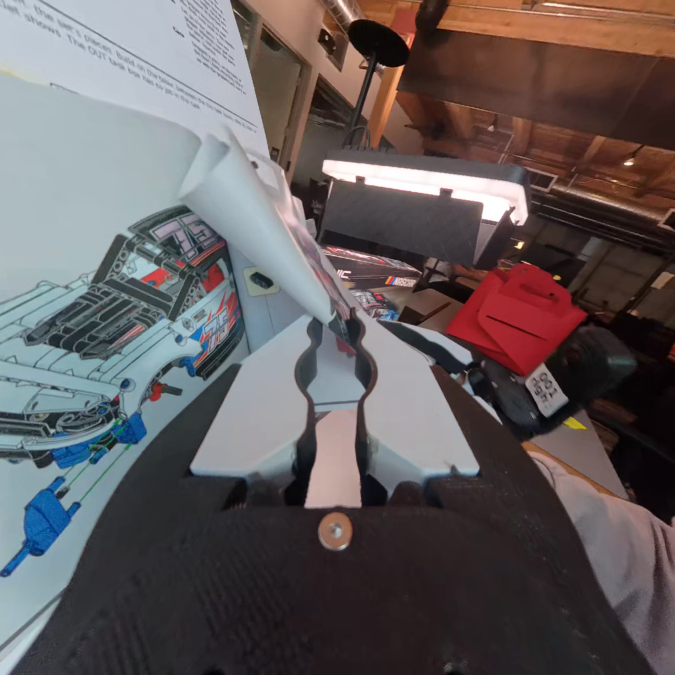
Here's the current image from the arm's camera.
Operator: does the camera sit more than 0.06 m from the instruction booklet seen at (91,292)
Answer yes or no.
Robot: yes
Operator: Who is nearer to the camera, the red paper bag seen at (511,321) or the point at (176,428)?
Robot: the point at (176,428)
Operator: Which sits in front relative to the camera, the bright light panel seen at (420,182) or the point at (402,404)?
Robot: the point at (402,404)
